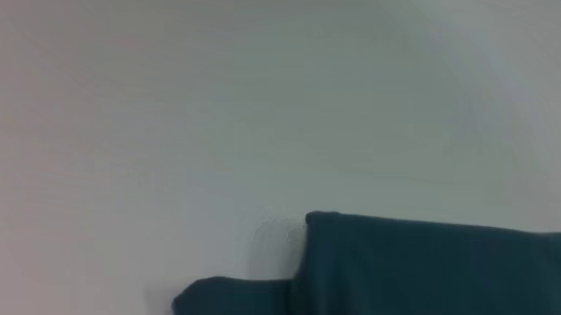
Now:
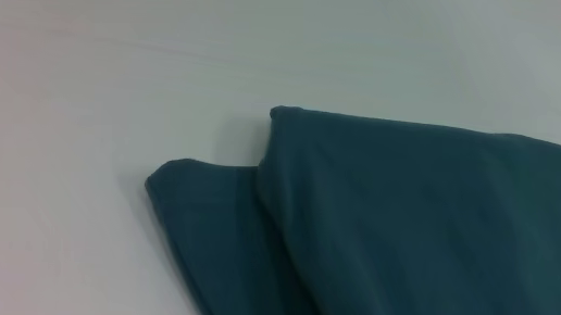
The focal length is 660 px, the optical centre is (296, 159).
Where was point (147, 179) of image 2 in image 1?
[174, 300]
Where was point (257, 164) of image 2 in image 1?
[291, 277]
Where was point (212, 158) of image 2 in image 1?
[243, 272]
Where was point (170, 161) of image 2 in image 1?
[198, 280]
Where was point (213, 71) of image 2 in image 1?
[247, 173]
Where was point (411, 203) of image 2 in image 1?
out of view
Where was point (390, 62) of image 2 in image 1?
[431, 155]
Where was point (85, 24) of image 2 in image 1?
[118, 129]
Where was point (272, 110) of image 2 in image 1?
[307, 215]
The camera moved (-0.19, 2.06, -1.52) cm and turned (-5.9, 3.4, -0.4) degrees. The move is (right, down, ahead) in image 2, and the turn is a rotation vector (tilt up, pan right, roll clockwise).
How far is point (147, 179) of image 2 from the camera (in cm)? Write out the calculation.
In image 1: (174, 300)
Lens distortion: small
Corrected for the turn = (174, 300) rotated by (5.9, -3.4, 0.4) degrees = (135, 231)
Shift in y = 231 - 179 = 52 px
Pixels from centre = 231 - 159 = 72 px
Depth = (focal length * move down - pixels from centre * move ahead) / shift = (660 * 2.06 - 72 * (-1.52)) / 52 = (1359.6 - (-109.44)) / 52 = 1469.04 / 52 = 28.3 cm
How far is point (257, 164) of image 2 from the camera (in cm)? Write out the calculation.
In image 1: (291, 277)
Lens distortion: small
Corrected for the turn = (291, 277) rotated by (5.9, -3.4, 0.4) degrees = (251, 208)
Shift in y = 208 - 164 = 44 px
Pixels from centre = 208 - 159 = 49 px
Depth = (focal length * move down - pixels from centre * move ahead) / shift = (660 * 2.06 - 49 * (-1.52)) / 44 = (1359.6 - (-74.48)) / 44 = 1434.08 / 44 = 32.6 cm
